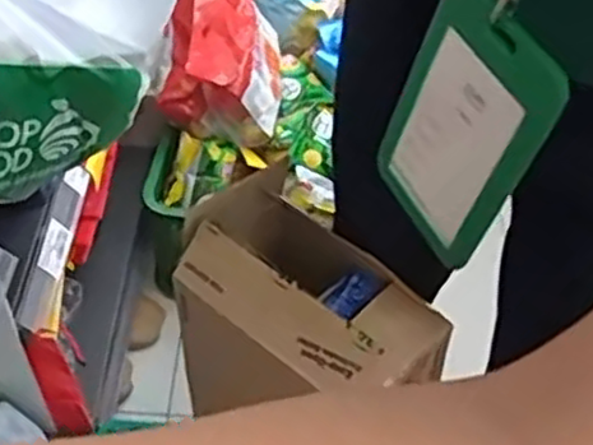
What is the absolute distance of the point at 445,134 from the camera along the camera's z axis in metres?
0.336

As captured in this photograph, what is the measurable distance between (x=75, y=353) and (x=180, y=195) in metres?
0.309

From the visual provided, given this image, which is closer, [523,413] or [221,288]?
[523,413]

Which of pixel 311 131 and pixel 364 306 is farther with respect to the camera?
pixel 311 131

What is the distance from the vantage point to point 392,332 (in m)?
0.784

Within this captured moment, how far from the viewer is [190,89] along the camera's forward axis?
1351mm

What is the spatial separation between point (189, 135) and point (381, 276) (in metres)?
0.624

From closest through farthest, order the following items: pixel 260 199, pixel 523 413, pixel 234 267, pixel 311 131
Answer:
pixel 523 413, pixel 234 267, pixel 260 199, pixel 311 131

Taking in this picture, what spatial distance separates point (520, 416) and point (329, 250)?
0.643 meters

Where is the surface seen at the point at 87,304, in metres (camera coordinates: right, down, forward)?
(-0.328, 0.128, 1.297)

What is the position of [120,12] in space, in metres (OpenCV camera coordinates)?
(-0.147, -0.175, 0.683)

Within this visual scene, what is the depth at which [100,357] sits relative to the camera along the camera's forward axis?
1270 millimetres

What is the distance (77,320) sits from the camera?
1278 mm

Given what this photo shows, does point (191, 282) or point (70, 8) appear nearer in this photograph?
point (70, 8)

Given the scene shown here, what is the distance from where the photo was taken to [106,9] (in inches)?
26.48

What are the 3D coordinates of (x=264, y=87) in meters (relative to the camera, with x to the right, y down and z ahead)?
(-0.053, -0.224, 1.366)

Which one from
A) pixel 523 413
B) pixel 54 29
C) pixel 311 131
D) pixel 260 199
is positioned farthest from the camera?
pixel 311 131

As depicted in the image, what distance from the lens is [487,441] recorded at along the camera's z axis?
0.718 ft

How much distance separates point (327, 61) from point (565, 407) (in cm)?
129.9

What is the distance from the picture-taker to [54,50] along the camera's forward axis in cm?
65.4

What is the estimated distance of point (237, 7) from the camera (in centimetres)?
138.9

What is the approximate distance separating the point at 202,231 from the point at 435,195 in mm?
470

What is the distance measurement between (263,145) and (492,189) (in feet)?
3.693
